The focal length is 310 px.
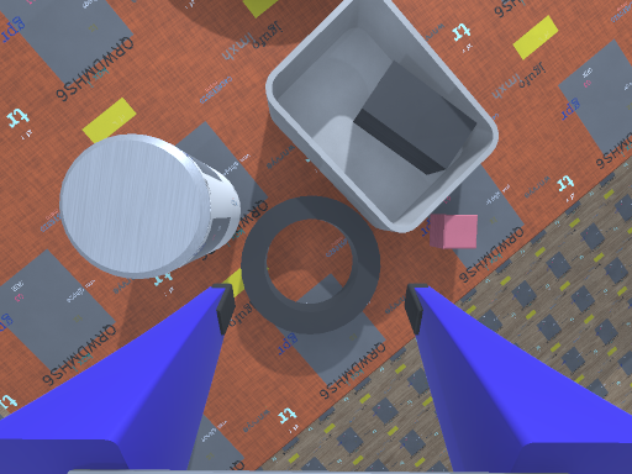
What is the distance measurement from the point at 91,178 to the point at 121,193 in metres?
0.015

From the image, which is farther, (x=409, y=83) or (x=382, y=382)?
(x=382, y=382)

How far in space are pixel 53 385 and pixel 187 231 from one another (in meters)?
0.230

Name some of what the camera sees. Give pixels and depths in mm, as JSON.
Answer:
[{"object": "tray", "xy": [338, 93], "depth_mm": 266}, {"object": "cube", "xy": [453, 231], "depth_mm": 257}, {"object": "block", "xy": [415, 121], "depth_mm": 237}, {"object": "can", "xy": [145, 206], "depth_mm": 157}]

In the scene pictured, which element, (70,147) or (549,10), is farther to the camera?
(549,10)

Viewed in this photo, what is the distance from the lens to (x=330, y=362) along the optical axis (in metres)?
0.285

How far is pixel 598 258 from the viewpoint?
1096mm

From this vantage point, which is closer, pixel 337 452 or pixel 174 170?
pixel 174 170

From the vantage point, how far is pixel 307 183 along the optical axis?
0.892ft

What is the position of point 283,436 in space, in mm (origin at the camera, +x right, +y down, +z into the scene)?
(-30, 182, 287)

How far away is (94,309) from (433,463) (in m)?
1.264

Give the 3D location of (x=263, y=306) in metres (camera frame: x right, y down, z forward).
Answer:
(-0.042, 0.056, 0.252)

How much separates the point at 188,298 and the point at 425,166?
0.755 ft

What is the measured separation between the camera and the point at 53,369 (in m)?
0.266

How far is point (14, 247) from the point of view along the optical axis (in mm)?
256

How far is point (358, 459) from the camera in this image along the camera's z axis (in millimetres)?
1076

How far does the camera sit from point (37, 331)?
10.32 inches

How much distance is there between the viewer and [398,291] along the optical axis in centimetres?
28.6
